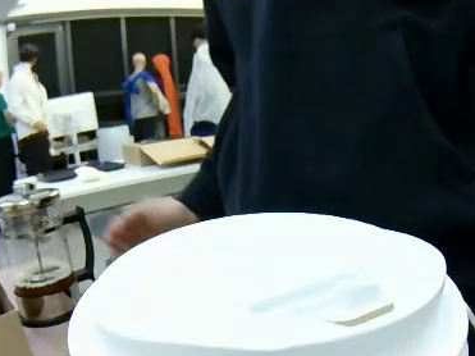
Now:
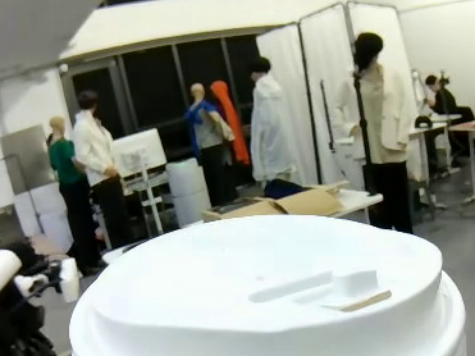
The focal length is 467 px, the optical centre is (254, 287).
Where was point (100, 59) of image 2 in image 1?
[48, 23]
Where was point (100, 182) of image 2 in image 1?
[28, 136]
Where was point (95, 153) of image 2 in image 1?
[27, 105]
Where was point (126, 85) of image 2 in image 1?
[69, 50]
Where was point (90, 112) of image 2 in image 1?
[29, 65]
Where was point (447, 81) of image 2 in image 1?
hidden
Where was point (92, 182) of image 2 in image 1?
[21, 136]
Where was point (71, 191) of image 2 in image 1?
out of view
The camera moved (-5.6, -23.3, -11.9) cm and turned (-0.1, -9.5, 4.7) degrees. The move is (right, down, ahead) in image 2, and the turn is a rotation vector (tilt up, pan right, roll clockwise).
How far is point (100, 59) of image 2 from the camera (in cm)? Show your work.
In image 1: (48, 23)
Lens distortion: too large to triangulate
Depth by eye ≈ 566.4 cm
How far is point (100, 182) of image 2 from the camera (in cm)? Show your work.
In image 1: (28, 136)
Lens distortion: too large to triangulate
Depth by eye ≈ 399.4 cm
